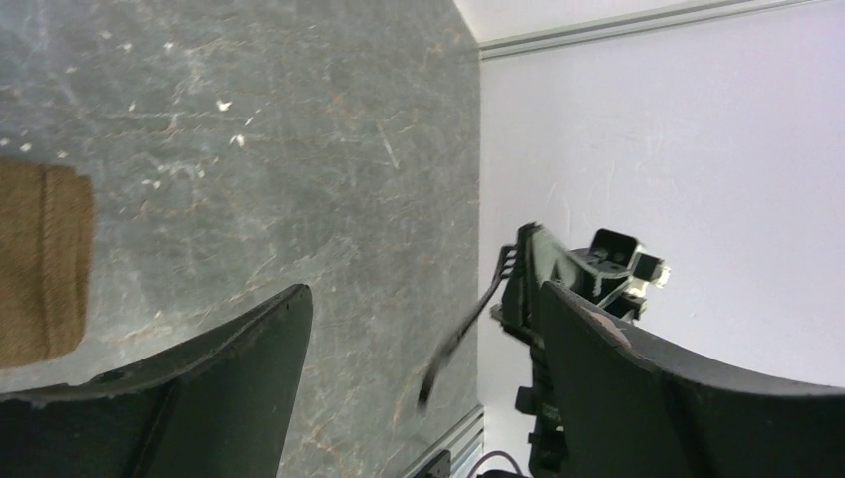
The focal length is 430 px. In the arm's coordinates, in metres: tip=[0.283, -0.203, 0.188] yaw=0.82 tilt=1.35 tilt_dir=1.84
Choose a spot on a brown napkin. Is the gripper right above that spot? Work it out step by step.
Brown napkin: at (45, 194)
Spot straight below the gripper: (104, 292)
Gap right in the image ~ -0.047 m
Gap up in the image ~ 0.039 m
Image right, in the arm's axes = (cos(yaw), sin(yaw)) = (cos(0.82), sin(0.82)) = (0.682, 0.731)
Image up, in the arm's axes = (-sin(yaw), cos(yaw)) = (-0.731, 0.682)
Move = gap right * image right + gap up * image up = -0.047 * (0.682, 0.731) + 0.039 * (-0.731, 0.682) = (-0.061, -0.008) m
New position = tip + move = (0.283, -0.203) + (-0.061, -0.008) = (0.222, -0.211) m
Length of the move = sqrt((-0.061)**2 + (-0.008)**2) = 0.062 m
Lined up (within 0.02 m)? 0.062 >= 0.02, so no
